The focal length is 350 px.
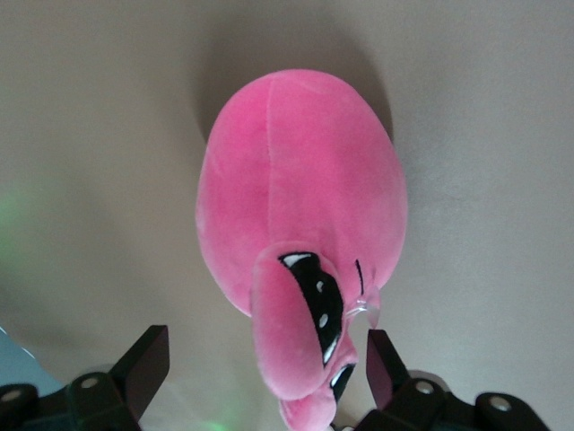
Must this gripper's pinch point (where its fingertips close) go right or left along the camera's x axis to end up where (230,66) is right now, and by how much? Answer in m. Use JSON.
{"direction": "left", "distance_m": 0.033}

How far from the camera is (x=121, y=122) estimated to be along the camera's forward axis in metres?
0.31

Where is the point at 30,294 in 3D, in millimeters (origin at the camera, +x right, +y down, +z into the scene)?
(-422, 123, 559)

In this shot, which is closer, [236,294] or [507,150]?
[236,294]

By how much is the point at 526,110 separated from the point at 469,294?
18.4 cm

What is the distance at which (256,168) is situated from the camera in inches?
6.98

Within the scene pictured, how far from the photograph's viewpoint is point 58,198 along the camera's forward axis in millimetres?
393

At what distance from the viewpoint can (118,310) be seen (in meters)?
0.52

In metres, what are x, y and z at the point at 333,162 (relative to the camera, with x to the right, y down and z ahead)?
(0.022, -0.028, 0.176)

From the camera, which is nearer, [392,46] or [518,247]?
[392,46]

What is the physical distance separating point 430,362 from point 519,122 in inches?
11.99

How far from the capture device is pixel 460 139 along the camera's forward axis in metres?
0.25

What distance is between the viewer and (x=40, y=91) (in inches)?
12.04

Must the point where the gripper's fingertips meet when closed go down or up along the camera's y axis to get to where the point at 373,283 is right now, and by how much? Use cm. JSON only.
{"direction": "up", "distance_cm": 2.4}

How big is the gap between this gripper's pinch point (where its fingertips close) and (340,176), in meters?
0.09

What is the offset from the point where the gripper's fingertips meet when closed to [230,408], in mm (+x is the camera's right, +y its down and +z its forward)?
(-101, 297, 493)

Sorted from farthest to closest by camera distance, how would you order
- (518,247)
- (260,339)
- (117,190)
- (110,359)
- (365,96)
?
1. (110,359)
2. (117,190)
3. (518,247)
4. (365,96)
5. (260,339)

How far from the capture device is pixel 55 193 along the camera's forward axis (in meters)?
0.39

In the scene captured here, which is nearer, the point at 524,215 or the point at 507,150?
the point at 507,150

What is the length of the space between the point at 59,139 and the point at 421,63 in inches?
13.00

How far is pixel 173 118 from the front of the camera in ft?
0.96

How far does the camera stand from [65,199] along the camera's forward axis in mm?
391

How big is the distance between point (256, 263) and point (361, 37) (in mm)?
168

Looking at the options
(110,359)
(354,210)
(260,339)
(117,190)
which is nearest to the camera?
(260,339)

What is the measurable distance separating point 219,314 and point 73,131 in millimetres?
273

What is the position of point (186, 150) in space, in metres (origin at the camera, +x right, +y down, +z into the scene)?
(-0.091, -0.061, 0.309)

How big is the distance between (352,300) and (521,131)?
0.17 metres
